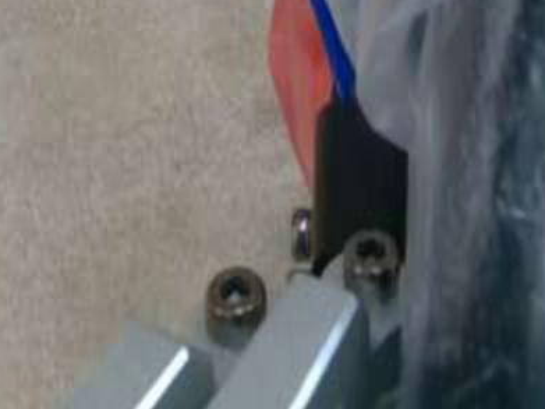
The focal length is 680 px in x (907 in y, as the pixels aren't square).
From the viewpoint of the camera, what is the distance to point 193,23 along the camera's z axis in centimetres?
41.4

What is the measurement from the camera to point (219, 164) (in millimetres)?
423

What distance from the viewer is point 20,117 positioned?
0.401 m

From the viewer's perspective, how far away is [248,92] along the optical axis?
0.424 metres

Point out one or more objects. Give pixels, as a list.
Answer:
- crinkly liner (508,3)

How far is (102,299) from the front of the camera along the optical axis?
41.5cm

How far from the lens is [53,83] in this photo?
0.402 metres
